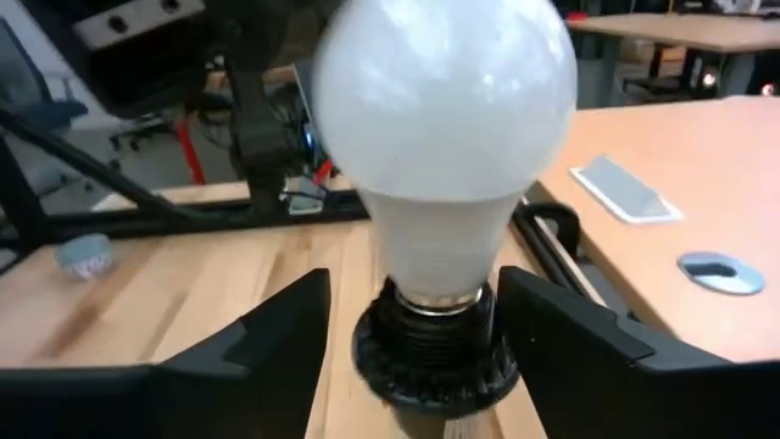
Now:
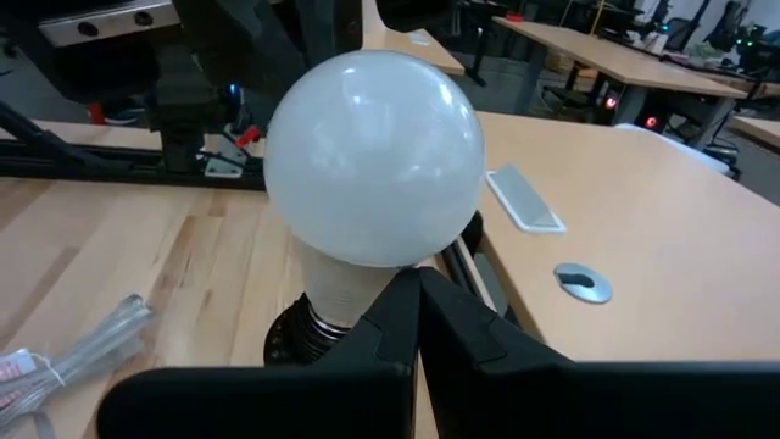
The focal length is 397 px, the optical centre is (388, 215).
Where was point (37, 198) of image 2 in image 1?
[152, 254]
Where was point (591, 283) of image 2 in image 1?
[732, 272]
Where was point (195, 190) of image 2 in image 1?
[283, 230]
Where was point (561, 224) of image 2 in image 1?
[675, 211]
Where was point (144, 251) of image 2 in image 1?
[242, 290]
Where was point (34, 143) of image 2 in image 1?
[148, 207]
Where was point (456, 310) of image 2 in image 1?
on the gripper
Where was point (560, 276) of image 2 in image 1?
[686, 267]
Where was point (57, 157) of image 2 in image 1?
[166, 216]
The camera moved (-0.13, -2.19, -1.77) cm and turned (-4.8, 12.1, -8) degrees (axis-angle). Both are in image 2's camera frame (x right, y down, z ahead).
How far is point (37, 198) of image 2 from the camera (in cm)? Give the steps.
In image 1: (152, 254)
Lens distortion: small
Corrected for the turn = (152, 254) rotated by (4.8, -12.1, 8) degrees = (19, 179)
Shift in y = 179 − 198 = -19 px
Pixels from centre = 179 − 215 = -36 px
Depth = (focal length × move down − pixels from centre × move ahead) ÷ shift = (397 × (-2.19) − (-36) × (-1.77)) ÷ (-19) = (-869.43 − 63.72) ÷ (-19) = -933.15 ÷ (-19) = 49.1 cm
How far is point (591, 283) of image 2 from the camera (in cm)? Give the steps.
In image 1: (732, 272)
Lens distortion: small
Corrected for the turn = (732, 272) rotated by (4.8, -12.1, 8) degrees = (597, 268)
Shift in y = 268 − 283 = -15 px
Pixels from centre = 268 − 215 = 53 px
Depth = (focal length × move down − pixels from centre × move ahead) ÷ shift = (397 × (-2.19) − 53 × (-1.77)) ÷ (-15) = (-869.43 − (-93.81)) ÷ (-15) = -775.62 ÷ (-15) = 51.7 cm
